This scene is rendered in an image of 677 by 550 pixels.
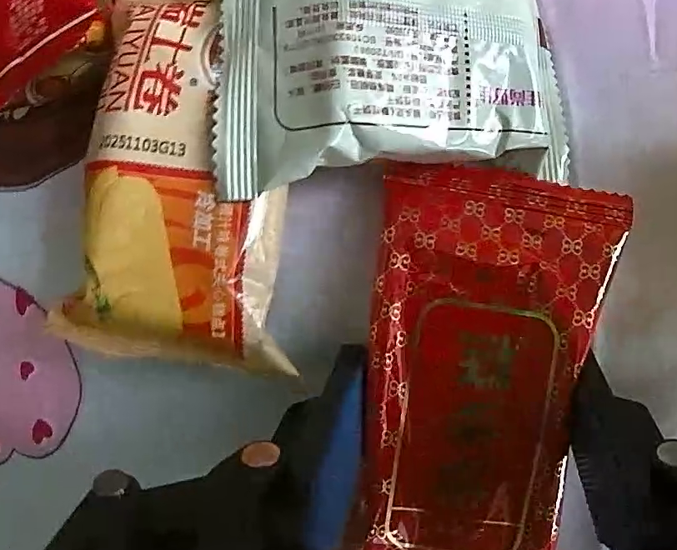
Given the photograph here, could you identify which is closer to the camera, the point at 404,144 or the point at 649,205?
the point at 404,144

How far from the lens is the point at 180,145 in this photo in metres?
0.12

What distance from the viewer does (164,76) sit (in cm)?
11.5

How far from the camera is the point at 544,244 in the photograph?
101 millimetres

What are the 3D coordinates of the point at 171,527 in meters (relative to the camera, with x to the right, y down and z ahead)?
(-0.029, 0.041, 0.073)

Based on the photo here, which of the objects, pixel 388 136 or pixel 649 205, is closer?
pixel 388 136

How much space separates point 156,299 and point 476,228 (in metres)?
0.07

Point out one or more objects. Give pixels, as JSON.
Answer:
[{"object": "yellow-orange roll packet", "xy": [163, 187]}, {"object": "white packet", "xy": [380, 72]}, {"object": "small red bag", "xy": [29, 13]}]

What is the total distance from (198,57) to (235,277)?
0.05m

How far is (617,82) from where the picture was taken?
12.7cm

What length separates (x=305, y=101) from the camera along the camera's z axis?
108 mm

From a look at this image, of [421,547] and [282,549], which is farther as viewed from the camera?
[421,547]

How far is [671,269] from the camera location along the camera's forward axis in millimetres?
122

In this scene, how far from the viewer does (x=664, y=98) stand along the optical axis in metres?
0.12

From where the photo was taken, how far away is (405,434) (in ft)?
0.34

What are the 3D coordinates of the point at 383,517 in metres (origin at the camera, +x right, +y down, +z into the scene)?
(0.007, 0.054, 0.105)

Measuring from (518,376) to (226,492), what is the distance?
6.4 centimetres

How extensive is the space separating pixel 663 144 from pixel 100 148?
0.16 m
